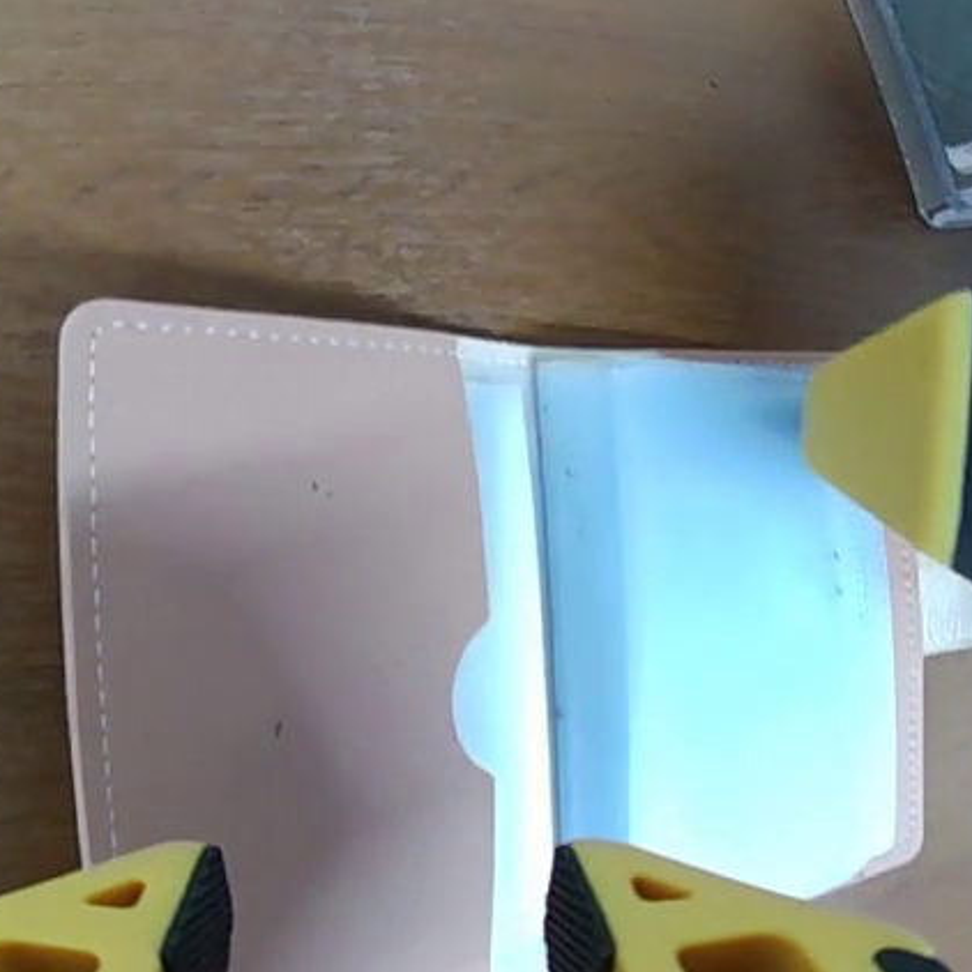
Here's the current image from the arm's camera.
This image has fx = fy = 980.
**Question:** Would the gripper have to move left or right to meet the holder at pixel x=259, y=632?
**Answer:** left

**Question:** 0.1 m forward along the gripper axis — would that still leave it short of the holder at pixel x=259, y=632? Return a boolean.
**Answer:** false

